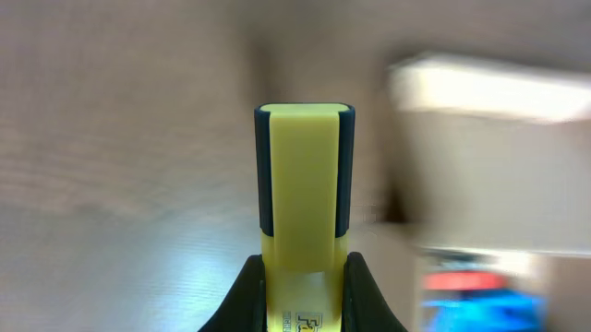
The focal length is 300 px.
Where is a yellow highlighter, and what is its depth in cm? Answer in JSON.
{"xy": [305, 130], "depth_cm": 6.9}
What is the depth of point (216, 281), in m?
0.259
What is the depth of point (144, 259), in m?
0.249
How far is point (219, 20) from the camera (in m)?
0.253
